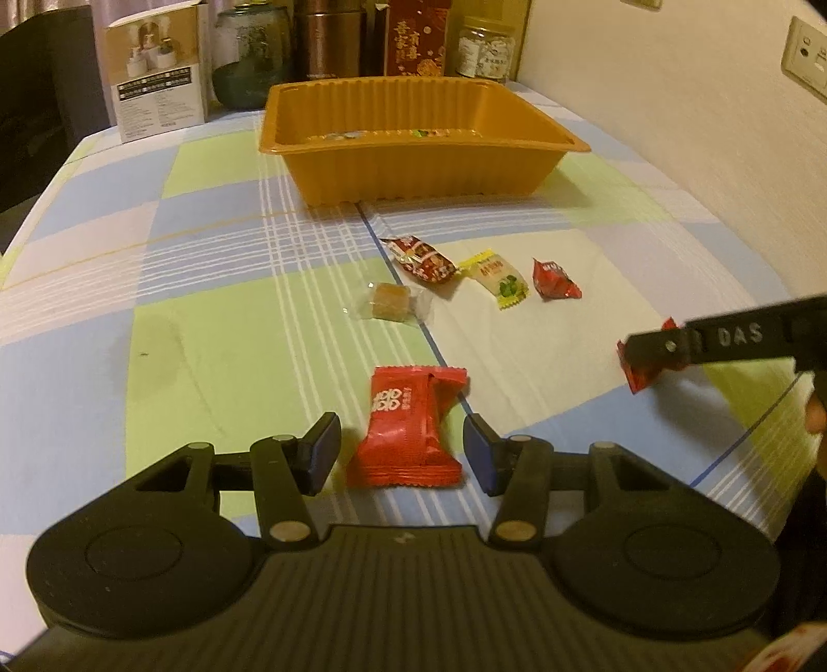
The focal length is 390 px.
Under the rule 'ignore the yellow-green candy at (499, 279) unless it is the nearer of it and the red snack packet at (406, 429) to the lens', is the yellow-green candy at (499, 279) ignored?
yes
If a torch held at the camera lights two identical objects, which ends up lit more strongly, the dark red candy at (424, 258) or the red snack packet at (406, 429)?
the red snack packet
